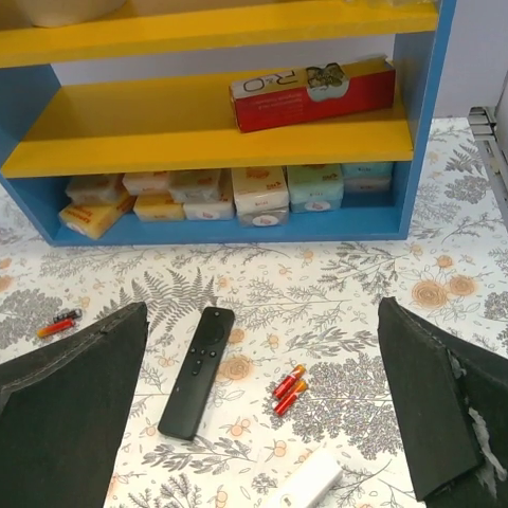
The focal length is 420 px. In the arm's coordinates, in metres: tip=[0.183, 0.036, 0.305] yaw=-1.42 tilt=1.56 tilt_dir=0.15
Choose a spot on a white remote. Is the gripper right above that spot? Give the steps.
White remote: pixel (306, 487)
Where the gripper would land: (303, 480)
Gap right in the picture: about 0.003 m
Gap up in the picture: about -0.006 m
Picture right, in the arm's axes = (cos(yaw), sin(yaw)) = (cos(-1.42), sin(-1.42)) = (0.150, -0.989)
Picture up, in the arm's axes = (-sin(yaw), cos(yaw)) = (0.989, 0.150)
Move = gap right * picture right + gap up * picture up = 0.003 * (0.150, -0.989) + (-0.006) * (0.989, 0.150) = (-0.005, -0.004) m
New position = tip + move = (0.183, 0.036) + (-0.005, -0.004) = (0.178, 0.032) m
Length of the move = sqrt((-0.005)^2 + (-0.004)^2) = 0.006 m
Lined up (within 0.02 m)? 0.006 < 0.02, so yes
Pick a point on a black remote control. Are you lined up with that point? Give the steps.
Black remote control: pixel (179, 422)
Where the gripper would land: (303, 480)
Gap right in the picture: about -0.121 m
Gap up in the picture: about 0.058 m
Picture right, in the arm's axes = (cos(yaw), sin(yaw)) = (cos(-1.42), sin(-1.42)) = (0.150, -0.989)
Picture up, in the arm's axes = (-sin(yaw), cos(yaw)) = (0.989, 0.150)
Move = gap right * picture right + gap up * picture up = -0.121 * (0.150, -0.989) + 0.058 * (0.989, 0.150) = (0.039, 0.128) m
New position = tip + move = (0.183, 0.036) + (0.039, 0.128) = (0.222, 0.164) m
Length of the move = sqrt(0.039^2 + 0.128^2) = 0.134 m
Lined up (within 0.02 m)? 0.134 >= 0.02, so no
